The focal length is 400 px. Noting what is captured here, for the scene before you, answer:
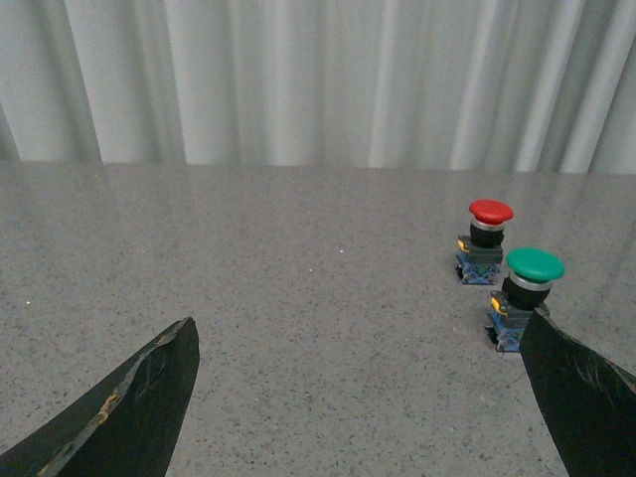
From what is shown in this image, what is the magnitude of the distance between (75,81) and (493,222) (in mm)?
677

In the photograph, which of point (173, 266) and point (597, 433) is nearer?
point (597, 433)

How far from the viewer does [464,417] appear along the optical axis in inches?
9.83

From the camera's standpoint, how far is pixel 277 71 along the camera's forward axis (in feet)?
2.011

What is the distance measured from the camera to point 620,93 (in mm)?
624

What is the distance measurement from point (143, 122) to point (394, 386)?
0.615 metres

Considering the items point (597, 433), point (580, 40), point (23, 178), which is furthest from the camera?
point (23, 178)

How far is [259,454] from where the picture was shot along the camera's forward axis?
22.7 cm

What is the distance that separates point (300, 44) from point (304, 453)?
1.856 feet

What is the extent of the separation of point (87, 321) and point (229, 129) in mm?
433

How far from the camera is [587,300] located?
0.360 meters

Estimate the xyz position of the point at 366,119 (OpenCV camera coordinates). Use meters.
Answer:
(0.080, -0.204, 0.650)

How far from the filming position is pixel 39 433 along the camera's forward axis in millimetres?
63

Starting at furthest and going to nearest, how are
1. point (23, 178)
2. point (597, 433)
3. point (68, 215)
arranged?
point (23, 178) > point (68, 215) > point (597, 433)

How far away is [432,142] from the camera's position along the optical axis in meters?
0.674

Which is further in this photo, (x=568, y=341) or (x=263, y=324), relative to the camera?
(x=263, y=324)

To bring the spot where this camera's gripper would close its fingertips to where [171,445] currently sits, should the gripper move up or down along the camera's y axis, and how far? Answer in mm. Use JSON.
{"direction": "down", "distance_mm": 26}

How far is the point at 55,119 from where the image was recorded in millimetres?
670

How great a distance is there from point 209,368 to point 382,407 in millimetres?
124

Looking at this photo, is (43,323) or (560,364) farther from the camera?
(43,323)

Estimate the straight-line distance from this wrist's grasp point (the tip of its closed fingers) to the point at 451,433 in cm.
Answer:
18.3

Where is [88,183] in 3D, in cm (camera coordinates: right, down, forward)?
(-35.7, -9.5, 61.5)

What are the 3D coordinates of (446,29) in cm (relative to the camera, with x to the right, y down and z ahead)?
(19.4, -32.4, 59.3)

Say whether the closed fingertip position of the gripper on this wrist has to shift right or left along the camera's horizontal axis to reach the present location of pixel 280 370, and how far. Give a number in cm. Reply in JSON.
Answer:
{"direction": "left", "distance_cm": 3.7}

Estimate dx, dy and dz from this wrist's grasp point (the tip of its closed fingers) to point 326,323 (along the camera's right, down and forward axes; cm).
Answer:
(-0.3, 4.7, 22.7)

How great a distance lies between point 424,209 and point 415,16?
29.3 centimetres

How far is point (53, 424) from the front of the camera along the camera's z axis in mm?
64
